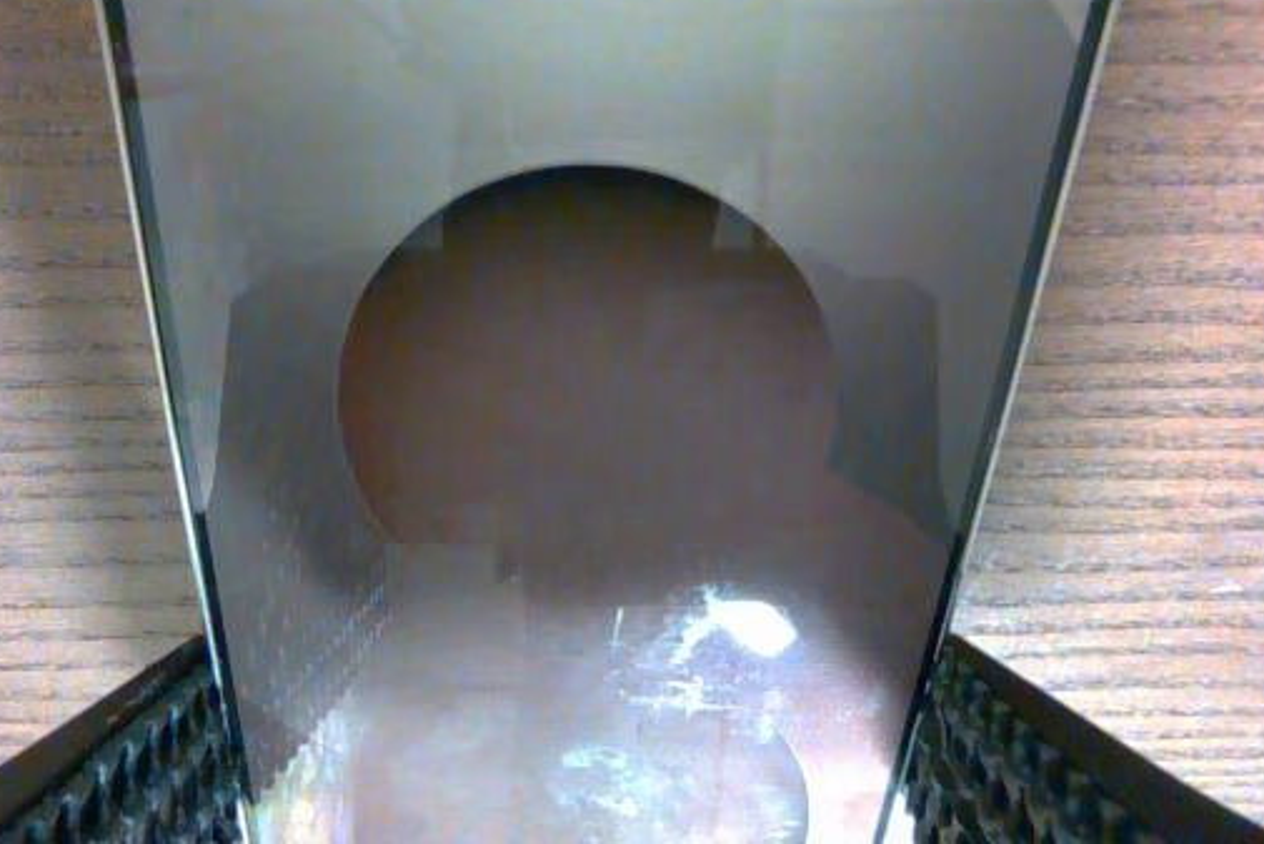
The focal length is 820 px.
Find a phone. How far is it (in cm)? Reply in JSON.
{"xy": [596, 206], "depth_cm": 7.2}
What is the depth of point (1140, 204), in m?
0.08
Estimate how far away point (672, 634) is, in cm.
8.8
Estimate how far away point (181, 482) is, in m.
0.09
